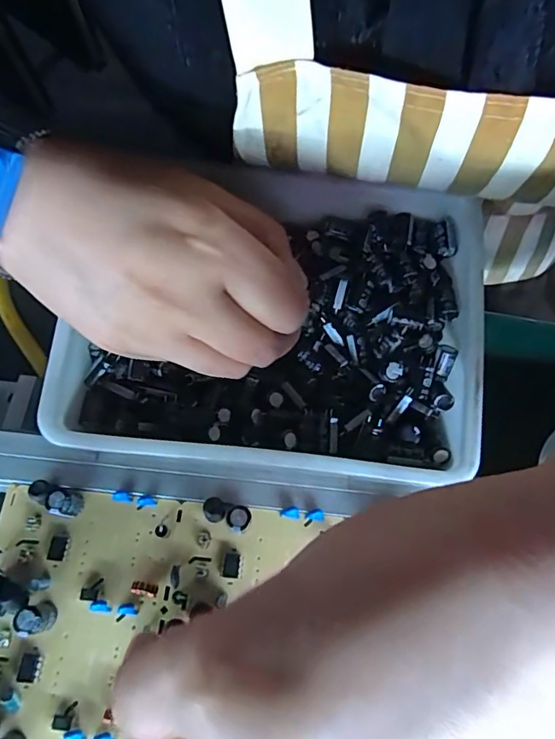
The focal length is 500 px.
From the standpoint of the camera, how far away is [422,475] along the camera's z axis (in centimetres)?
22.2

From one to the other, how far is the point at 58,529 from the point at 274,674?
14.1 cm

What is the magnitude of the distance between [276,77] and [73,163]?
0.084m

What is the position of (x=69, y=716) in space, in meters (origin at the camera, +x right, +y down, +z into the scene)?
(-0.078, 0.129, 0.186)

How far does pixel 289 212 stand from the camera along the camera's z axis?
0.272 meters

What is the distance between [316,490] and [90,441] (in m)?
0.103

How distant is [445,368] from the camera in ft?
0.821

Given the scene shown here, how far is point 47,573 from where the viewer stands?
0.206 metres

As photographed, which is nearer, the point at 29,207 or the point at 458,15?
the point at 458,15

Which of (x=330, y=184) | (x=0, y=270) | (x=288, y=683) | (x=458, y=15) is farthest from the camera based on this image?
(x=330, y=184)

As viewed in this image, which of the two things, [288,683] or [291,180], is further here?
[291,180]

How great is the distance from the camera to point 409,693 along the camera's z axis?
104mm

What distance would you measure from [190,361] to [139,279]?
0.044m

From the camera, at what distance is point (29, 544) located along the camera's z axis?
0.685 feet

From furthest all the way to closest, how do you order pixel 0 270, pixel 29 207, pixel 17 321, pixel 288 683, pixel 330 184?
pixel 17 321, pixel 330 184, pixel 0 270, pixel 29 207, pixel 288 683

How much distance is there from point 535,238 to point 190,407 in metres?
0.225

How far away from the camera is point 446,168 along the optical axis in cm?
20.6

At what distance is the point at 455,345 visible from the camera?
0.832 feet

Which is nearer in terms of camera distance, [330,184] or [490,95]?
[490,95]

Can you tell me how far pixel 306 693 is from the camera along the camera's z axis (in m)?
0.102

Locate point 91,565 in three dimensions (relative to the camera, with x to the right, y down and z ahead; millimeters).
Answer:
(-77, 81, 207)

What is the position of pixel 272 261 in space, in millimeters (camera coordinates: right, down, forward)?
(-2, -42, 193)

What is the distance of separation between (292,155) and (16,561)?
8.35 inches
